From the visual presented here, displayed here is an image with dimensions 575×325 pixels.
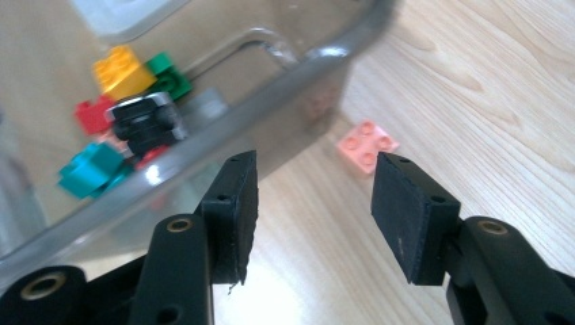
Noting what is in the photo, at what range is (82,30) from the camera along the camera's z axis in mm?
303

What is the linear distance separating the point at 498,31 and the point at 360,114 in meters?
0.134

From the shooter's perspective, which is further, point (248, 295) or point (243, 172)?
point (248, 295)

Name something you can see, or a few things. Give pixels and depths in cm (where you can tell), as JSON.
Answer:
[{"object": "clear bin", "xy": [271, 127]}, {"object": "small brick", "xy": [366, 146], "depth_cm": 21.0}]

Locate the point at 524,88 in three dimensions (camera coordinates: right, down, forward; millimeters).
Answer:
(182, -56, 225)

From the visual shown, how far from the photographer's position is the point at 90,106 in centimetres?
22.2

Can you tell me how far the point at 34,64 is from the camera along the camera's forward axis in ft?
0.982

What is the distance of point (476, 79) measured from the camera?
0.232 m

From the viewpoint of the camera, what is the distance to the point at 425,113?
231 mm

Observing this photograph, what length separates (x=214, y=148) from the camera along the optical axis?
109 mm

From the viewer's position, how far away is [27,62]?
301 mm

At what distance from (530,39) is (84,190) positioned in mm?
358

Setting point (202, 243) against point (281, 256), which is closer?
point (202, 243)

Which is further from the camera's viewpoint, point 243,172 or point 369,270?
point 369,270

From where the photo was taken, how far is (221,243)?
7.5cm

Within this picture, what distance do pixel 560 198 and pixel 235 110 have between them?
0.231 meters

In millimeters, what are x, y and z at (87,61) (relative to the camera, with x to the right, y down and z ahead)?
(-198, -100, 291)

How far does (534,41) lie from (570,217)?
139 millimetres
